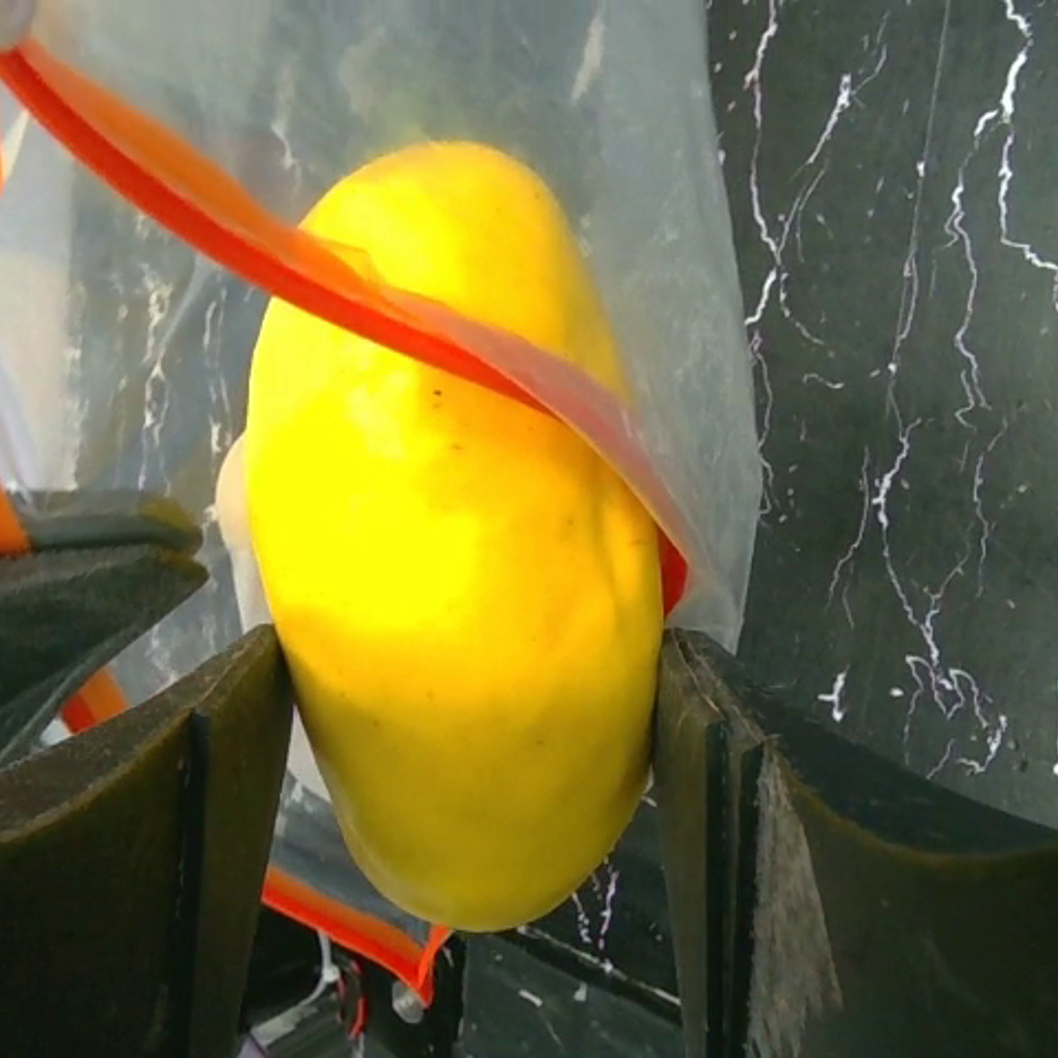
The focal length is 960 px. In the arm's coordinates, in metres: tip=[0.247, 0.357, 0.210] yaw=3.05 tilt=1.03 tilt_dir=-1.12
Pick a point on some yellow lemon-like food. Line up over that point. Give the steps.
Yellow lemon-like food: at (452, 534)
Spot straight below the gripper: (891, 569)
Offset right in the image ≈ 0.020 m (measured in the arm's xy plane; from this camera angle, the point appears left of the landing spot)
Offset up in the image ≈ 0.019 m
Image right, in the arm's axes = (cos(yaw), sin(yaw)) = (cos(3.05), sin(3.05)) = (-0.996, 0.091)
Image up, in the arm's axes = (-sin(yaw), cos(yaw)) = (-0.091, -0.996)
Move = offset right * image right + offset up * image up = 0.020 * (-0.996, 0.091) + 0.019 * (-0.091, -0.996) = (-0.022, -0.017) m
New position = tip + move = (0.247, 0.357) + (-0.022, -0.017) = (0.225, 0.340) m
Distance to move = sqrt((-0.022)^2 + (-0.017)^2) = 0.028 m
Lined up before moving (within 0.02 m)? 0.028 >= 0.02, so no
